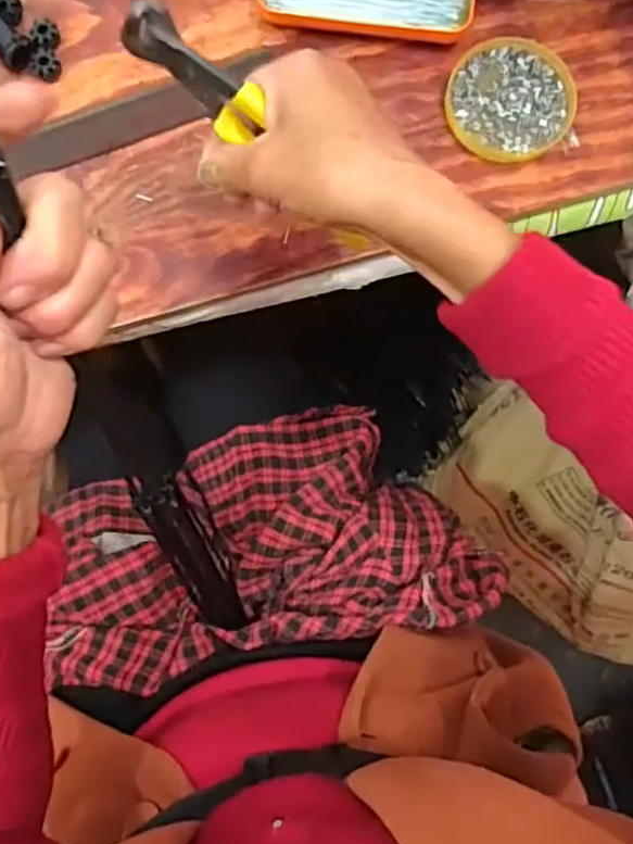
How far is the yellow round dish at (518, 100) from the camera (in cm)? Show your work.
Opposite edges: (443, 100), (577, 100)
True span ≈ 8.9 cm
Span in pixels = 577 − 443 = 134 px
Focal length ≈ 680 px
Distance from the camera = focal length × true span ÷ span in pixels = 680 × 8.9 ÷ 134 = 45.2 cm
